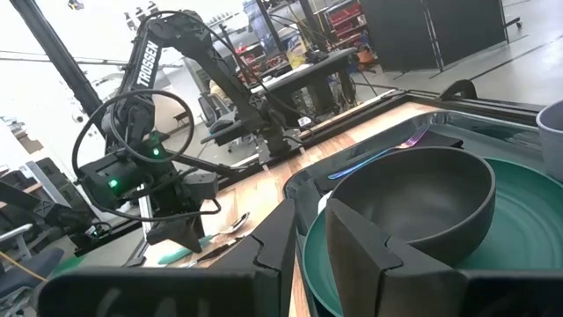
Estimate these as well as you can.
The distance between the lens and the point at (371, 210) is three hundred thirty-two millimetres.
The straight-line distance between the point at (545, 237) and the point at (185, 218) is four hundred thirty-six millimetres.
How much farther the point at (115, 46) is than the point at (500, 128) from the camera: three thousand six hundred twenty-one millimetres.
